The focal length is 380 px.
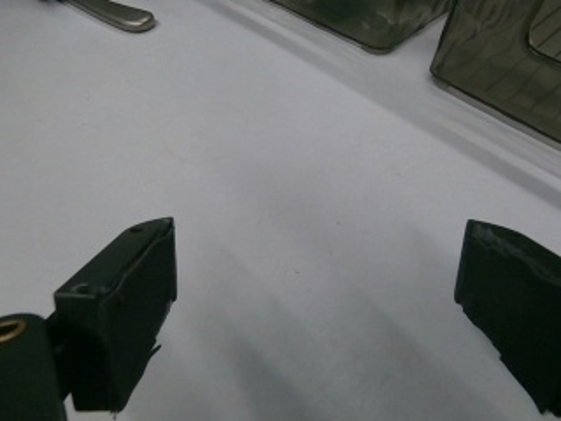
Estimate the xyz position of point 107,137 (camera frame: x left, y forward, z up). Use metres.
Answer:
(0.080, 0.175, 0.034)

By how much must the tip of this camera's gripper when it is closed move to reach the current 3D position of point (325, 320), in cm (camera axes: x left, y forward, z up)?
(-0.6, 1.0, -2.9)

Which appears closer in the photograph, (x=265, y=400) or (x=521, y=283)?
(x=521, y=283)

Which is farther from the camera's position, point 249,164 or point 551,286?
point 249,164

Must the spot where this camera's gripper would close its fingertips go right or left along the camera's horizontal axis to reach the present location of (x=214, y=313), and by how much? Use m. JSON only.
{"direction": "left", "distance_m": 0.030}

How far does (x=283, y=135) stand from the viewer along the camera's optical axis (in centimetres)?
17.2

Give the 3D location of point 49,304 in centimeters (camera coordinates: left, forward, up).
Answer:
(7.8, 12.8, -3.2)

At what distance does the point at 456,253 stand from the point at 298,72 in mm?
120

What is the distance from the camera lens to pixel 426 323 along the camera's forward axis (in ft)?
0.398

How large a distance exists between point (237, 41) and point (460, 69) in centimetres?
12.0

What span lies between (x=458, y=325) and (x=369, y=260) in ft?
0.113

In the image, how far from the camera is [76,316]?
6.1cm

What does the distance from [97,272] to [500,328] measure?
0.269 feet

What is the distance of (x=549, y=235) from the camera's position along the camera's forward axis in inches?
5.46

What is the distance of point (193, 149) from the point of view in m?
0.169

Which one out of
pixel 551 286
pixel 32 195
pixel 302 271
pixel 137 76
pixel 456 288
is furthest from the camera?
pixel 137 76

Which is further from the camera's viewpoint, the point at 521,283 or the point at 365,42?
the point at 365,42

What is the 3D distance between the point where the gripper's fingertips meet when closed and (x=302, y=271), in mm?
25

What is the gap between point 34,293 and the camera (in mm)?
131

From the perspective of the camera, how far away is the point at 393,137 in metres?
0.169

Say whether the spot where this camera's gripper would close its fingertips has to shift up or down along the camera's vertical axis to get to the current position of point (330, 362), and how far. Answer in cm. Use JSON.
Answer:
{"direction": "down", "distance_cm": 3.9}

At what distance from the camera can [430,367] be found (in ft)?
0.373

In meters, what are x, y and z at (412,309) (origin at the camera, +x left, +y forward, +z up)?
(-0.043, 0.124, -0.032)

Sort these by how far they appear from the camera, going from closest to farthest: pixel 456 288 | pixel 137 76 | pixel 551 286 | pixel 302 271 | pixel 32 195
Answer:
pixel 551 286 < pixel 456 288 < pixel 302 271 < pixel 32 195 < pixel 137 76

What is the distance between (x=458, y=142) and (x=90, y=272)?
155 millimetres

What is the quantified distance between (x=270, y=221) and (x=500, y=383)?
0.089 m

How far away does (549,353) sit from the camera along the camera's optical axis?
6.8cm
